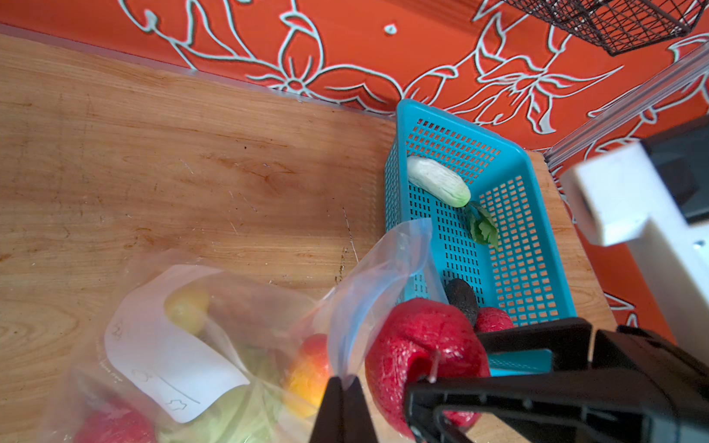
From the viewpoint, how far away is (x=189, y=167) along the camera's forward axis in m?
0.37

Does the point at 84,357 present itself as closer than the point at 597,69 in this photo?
Yes

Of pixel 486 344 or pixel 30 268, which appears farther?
pixel 30 268

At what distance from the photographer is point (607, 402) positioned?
0.291 ft

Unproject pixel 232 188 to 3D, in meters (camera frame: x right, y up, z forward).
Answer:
(-0.165, 0.042, 0.385)

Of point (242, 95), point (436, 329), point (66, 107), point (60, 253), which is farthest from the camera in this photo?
point (242, 95)

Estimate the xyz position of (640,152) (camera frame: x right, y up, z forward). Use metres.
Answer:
(0.101, 0.023, 0.108)

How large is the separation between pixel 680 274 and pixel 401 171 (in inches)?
11.46

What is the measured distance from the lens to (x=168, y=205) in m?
0.34

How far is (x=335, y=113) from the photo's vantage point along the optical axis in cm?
52.2

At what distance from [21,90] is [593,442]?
561mm

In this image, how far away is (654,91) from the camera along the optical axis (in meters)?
0.63

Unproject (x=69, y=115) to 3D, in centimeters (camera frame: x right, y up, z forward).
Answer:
(-34.5, 12.0, 33.5)

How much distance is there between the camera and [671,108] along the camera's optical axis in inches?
24.48

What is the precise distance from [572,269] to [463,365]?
2.081 feet

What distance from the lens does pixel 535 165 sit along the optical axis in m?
0.73

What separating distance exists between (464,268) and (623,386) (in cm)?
41.8

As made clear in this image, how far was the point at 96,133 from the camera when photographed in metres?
0.34

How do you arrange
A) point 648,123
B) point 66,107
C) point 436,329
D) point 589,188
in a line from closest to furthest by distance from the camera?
point 589,188
point 436,329
point 66,107
point 648,123

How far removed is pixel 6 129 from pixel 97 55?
145 mm

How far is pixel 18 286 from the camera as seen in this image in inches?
10.14

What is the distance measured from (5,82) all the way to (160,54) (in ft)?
0.58

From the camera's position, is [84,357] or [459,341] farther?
[84,357]
